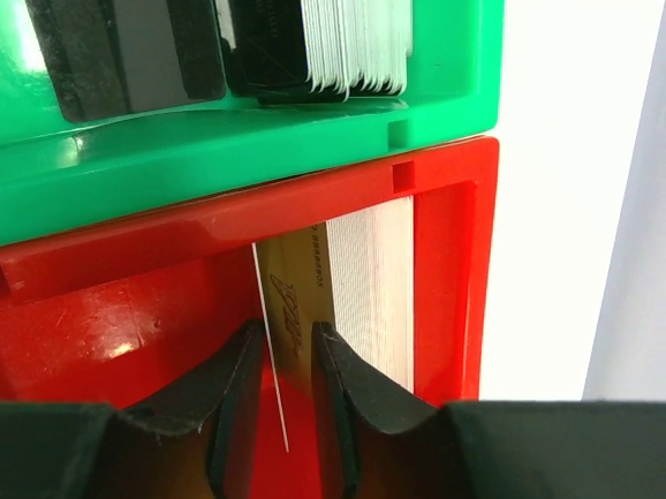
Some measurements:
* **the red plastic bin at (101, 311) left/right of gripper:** left
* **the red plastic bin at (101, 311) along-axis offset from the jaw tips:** 0.01 m
